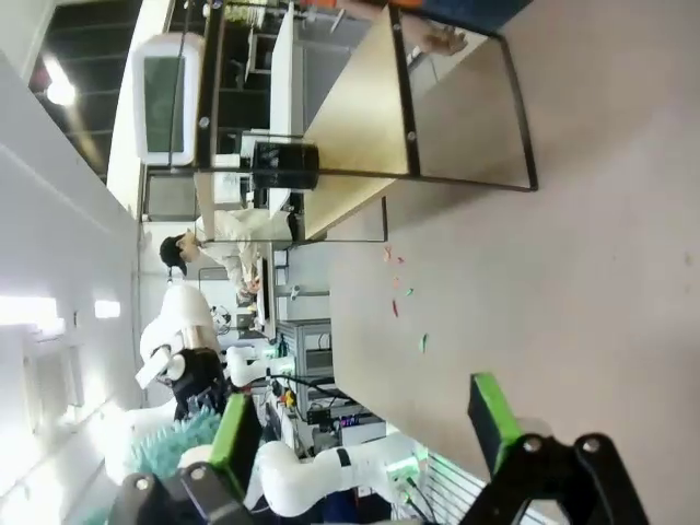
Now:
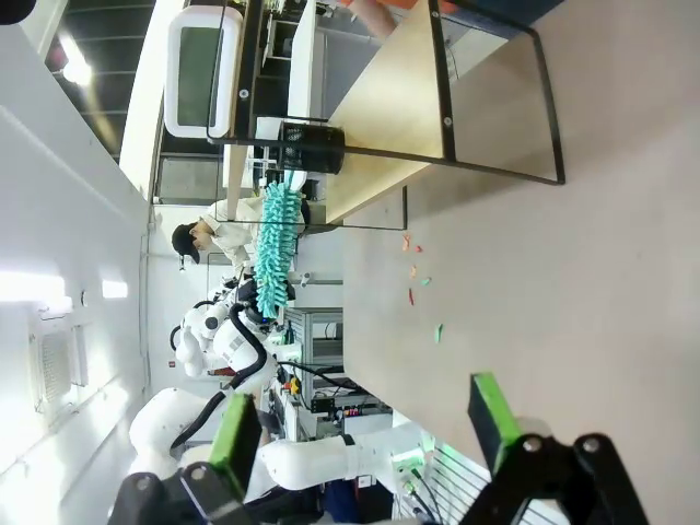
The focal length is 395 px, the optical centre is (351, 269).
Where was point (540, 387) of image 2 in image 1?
[523, 395]
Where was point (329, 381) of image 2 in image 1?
[324, 392]
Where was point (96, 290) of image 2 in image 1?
[89, 310]
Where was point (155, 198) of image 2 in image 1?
[144, 216]
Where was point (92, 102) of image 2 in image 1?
[76, 122]
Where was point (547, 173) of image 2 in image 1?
[519, 180]
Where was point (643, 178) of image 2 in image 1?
[616, 181]
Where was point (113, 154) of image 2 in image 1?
[100, 174]
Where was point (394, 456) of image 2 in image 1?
[388, 466]
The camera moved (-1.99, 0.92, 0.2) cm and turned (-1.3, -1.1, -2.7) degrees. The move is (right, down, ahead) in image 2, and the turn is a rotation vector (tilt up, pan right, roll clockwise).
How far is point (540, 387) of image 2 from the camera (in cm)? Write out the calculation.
In image 1: (523, 395)
Lens distortion: too large to triangulate
Depth by eye ≈ 41.4 cm
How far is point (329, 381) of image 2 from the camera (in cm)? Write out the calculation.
In image 1: (324, 392)
Lens distortion: small
Without the rotation = (324, 392) rotated by (1.3, 1.1, 2.7) degrees = (326, 381)
Parallax in x = 326 − 329 = -3 px, too small to triangulate
Depth by eye ≈ 257.6 cm
